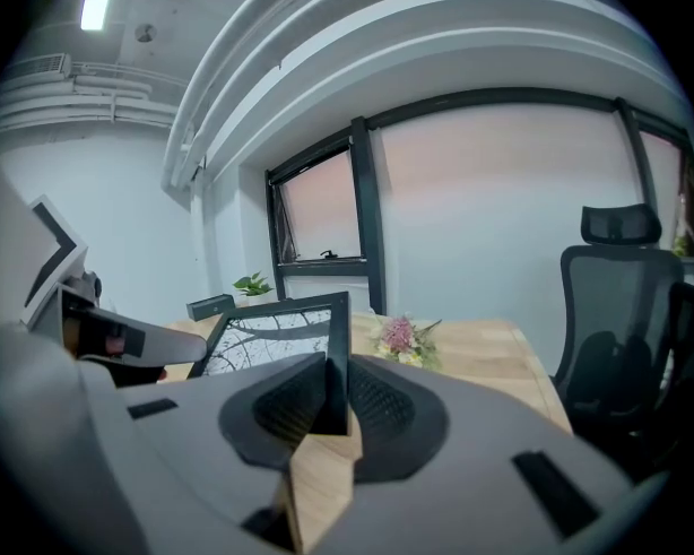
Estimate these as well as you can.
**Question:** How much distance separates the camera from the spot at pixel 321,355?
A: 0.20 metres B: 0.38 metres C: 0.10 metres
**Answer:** C

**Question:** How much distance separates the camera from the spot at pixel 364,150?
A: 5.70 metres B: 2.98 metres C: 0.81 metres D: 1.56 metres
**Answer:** C

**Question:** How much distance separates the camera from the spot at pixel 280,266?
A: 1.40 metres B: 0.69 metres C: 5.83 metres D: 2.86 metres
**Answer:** A

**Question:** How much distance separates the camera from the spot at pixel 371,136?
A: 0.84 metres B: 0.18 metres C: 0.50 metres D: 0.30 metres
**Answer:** A

